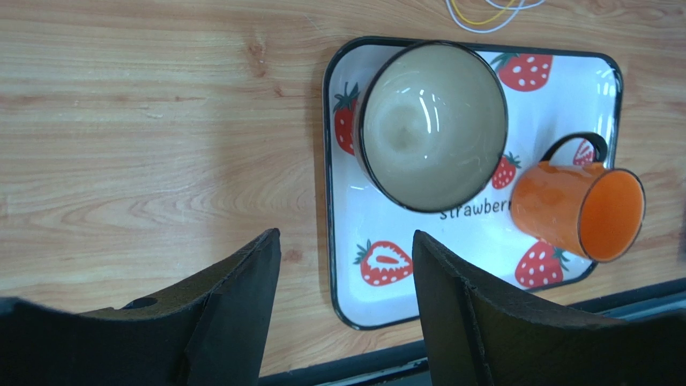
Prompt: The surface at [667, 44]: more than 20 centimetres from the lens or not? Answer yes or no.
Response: yes

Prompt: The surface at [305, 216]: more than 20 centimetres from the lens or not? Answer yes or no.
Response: yes

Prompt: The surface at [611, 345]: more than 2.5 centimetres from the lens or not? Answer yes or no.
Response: yes

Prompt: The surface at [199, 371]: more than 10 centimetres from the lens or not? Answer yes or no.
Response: no

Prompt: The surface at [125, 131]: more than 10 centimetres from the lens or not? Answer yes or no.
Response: yes

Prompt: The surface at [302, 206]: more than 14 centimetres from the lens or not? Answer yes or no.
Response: yes

